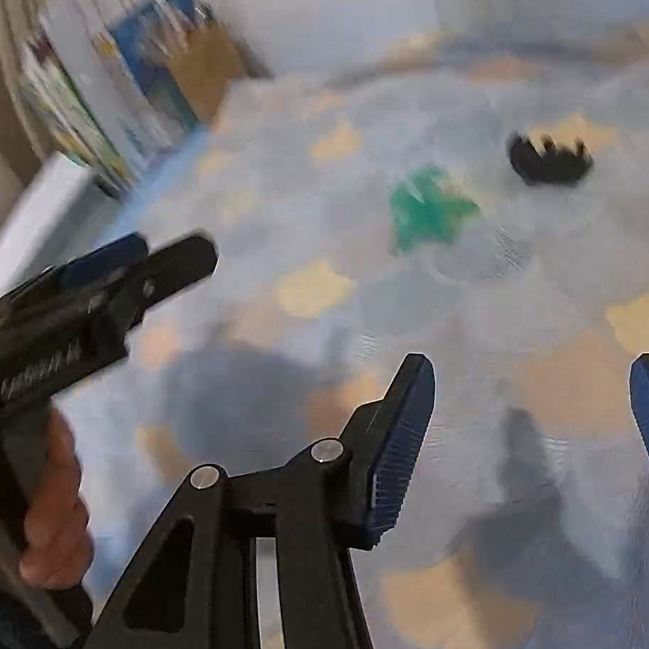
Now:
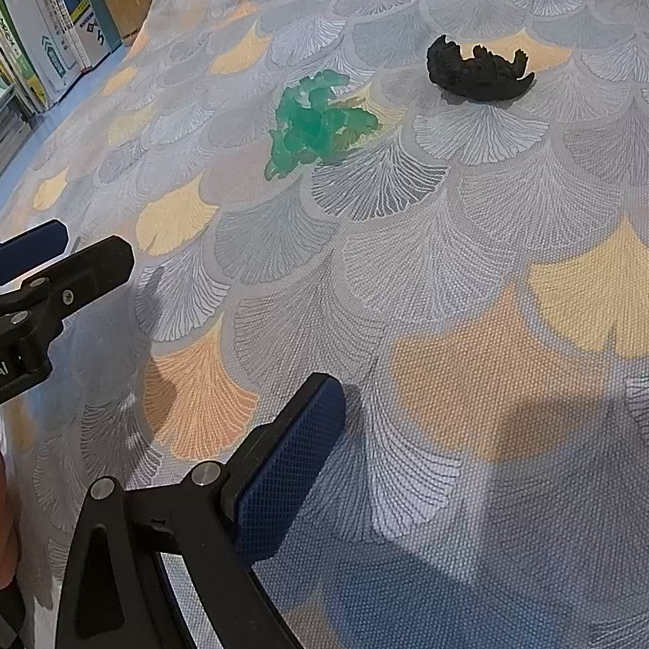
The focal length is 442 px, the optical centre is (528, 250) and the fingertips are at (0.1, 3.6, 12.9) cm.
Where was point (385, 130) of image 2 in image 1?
[482, 212]
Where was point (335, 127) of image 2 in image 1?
[444, 212]
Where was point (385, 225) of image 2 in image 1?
[496, 286]
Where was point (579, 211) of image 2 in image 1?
[635, 264]
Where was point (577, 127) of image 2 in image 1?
[628, 198]
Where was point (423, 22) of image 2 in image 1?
[495, 113]
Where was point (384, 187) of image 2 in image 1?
[490, 257]
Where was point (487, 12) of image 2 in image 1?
[546, 100]
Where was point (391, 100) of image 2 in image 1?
[483, 186]
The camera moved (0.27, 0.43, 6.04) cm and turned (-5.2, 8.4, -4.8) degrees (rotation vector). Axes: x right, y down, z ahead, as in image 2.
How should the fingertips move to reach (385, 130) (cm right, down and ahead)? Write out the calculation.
In image 1: (482, 212)
Lens distortion: too large to triangulate
Depth by eye: about 17.6 cm
Right of the camera: about -6.1 cm
Down from the camera: about -5.1 cm
Offset = (right, down, depth) - fingertips = (-6.1, -5.1, 17.6) - (0.1, 3.6, 12.9) = (-6.2, -8.7, 4.7) cm
Is that point where the fingertips would close? no
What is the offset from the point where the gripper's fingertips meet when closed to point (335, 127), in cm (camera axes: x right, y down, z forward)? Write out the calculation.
In image 1: (444, 212)
Lens distortion: too large to triangulate
Depth by eye: about 16.4 cm
Right of the camera: about -7.9 cm
Down from the camera: about -5.1 cm
Offset = (right, down, depth) - fingertips = (-7.9, -5.1, 16.4) - (0.1, 3.6, 12.9) = (-8.0, -8.7, 3.5) cm
Is that point where the fingertips would close? no
